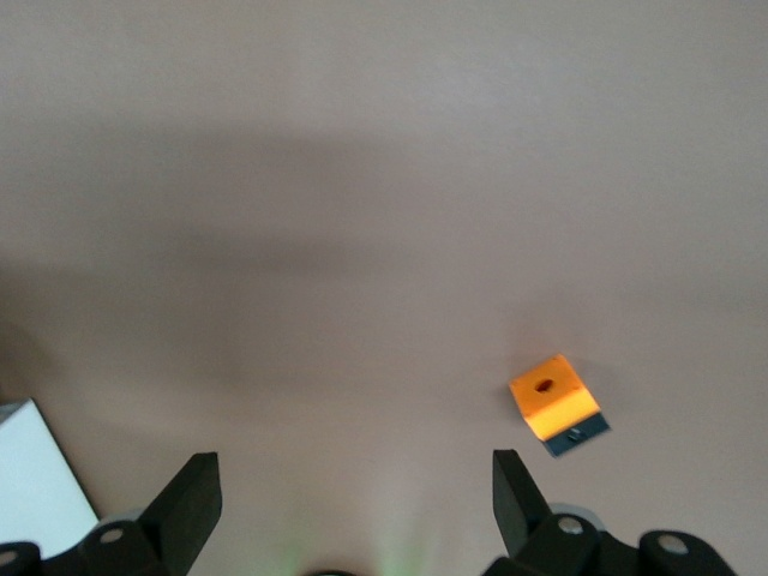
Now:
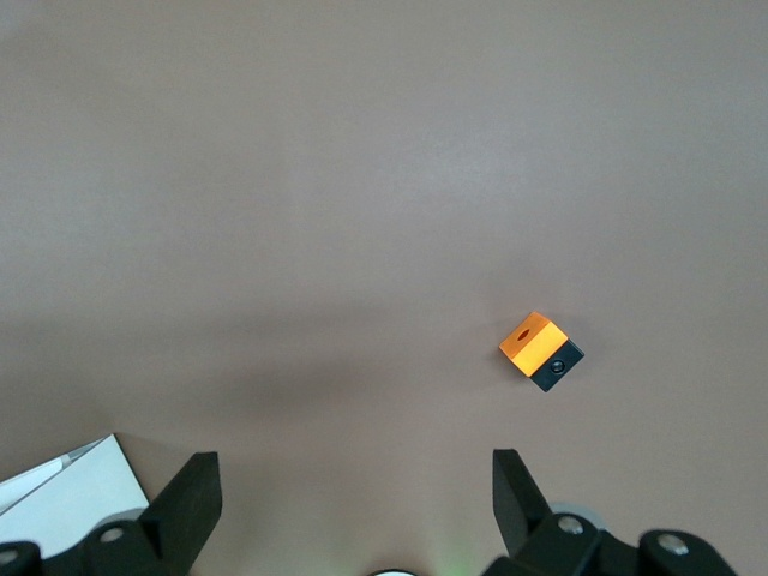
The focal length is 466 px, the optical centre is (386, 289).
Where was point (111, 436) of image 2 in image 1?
[29, 403]
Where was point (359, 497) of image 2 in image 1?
[316, 503]
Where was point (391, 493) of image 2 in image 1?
[352, 505]
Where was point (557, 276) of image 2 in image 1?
[599, 320]
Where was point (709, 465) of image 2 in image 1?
[691, 530]
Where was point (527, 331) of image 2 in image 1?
[548, 383]
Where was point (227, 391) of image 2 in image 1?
[178, 377]
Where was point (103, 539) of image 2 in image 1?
on the gripper
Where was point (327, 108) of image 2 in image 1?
[359, 42]
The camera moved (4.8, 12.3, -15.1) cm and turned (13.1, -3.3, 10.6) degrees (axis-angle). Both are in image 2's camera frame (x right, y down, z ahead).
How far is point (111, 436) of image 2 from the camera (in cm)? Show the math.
Match in image 1: (29, 403)
Lens distortion: small
Corrected for the turn = (29, 403) rotated by (-13.1, 3.3, -10.6) degrees = (74, 585)
Parallax in y = 585 - 436 = 149 px
Pixels from centre = 585 - 289 = 296 px
Depth = (focal length * move down - pixels from centre * move ahead) / parallax = (466 * 12.3 - 296 * (-15.1)) / 149 = (5731.8 - (-4469.6)) / 149 = 10201.4 / 149 = 68.5 cm
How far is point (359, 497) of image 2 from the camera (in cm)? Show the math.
Match in image 1: (316, 503)
Lens distortion: small
Corrected for the turn = (316, 503) rotated by (-13.1, 3.3, -10.6) degrees = (392, 657)
Parallax in y = 657 - 497 = 160 px
Pixels from centre = 657 - 289 = 368 px
Depth = (focal length * move down - pixels from centre * move ahead) / parallax = (466 * 12.3 - 368 * (-15.1)) / 160 = (5731.8 - (-5556.8)) / 160 = 11288.6 / 160 = 70.6 cm
